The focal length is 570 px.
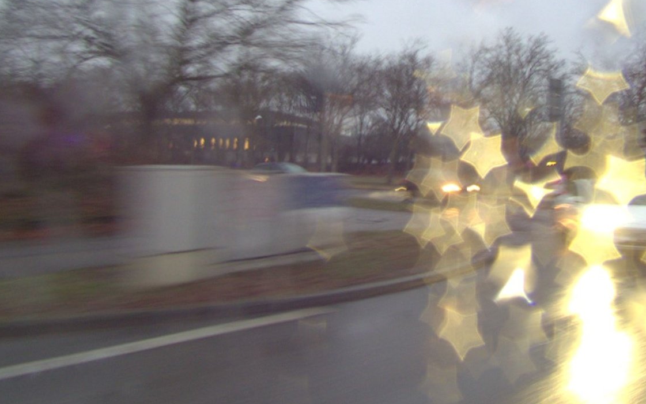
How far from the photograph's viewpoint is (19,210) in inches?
416

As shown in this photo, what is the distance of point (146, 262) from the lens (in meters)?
6.81

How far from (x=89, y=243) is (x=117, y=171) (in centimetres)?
483

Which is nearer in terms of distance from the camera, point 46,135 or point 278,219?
point 278,219

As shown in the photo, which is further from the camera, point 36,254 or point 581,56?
point 581,56

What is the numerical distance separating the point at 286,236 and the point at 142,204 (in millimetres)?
2128

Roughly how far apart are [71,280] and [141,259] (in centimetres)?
103

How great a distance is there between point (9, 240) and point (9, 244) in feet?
0.30

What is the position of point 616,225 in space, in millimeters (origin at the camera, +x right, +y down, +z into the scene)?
(5561, 442, 10513)

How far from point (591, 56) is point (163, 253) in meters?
37.3

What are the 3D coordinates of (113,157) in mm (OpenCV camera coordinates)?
(-5467, -1123, 15368)

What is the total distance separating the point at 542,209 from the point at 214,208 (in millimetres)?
16767

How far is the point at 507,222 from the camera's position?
16671 mm

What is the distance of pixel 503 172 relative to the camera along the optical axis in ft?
232

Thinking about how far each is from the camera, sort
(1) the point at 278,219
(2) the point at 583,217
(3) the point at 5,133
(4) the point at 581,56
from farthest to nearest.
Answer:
(4) the point at 581,56, (3) the point at 5,133, (2) the point at 583,217, (1) the point at 278,219

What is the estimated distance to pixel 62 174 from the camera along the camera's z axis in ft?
39.5

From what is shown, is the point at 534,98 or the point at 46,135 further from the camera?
the point at 534,98

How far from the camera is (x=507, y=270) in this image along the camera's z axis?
866 cm

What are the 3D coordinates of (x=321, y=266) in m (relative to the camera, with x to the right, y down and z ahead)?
(-0.01, 0.87, 8.05)

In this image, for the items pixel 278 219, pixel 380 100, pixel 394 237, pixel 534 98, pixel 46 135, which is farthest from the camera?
pixel 534 98

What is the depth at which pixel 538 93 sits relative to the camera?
66.5 meters

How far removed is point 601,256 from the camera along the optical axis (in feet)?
34.3

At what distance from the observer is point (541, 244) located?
12.0m
